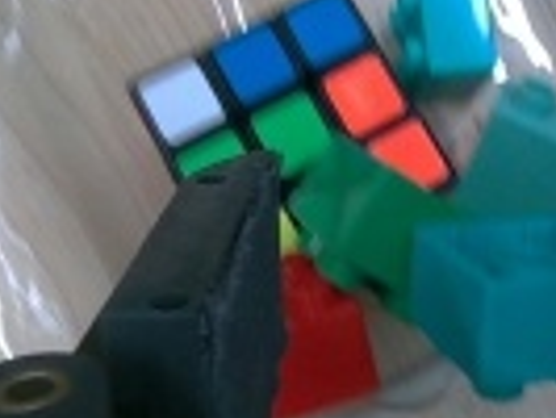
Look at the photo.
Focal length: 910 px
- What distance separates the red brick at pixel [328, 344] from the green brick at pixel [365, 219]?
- 1.0 inches
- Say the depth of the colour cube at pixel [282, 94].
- 8.1 inches
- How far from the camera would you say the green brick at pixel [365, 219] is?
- 6.8 inches
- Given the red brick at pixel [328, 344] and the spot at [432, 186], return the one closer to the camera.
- The red brick at pixel [328, 344]
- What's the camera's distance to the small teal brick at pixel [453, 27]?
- 9.2 inches
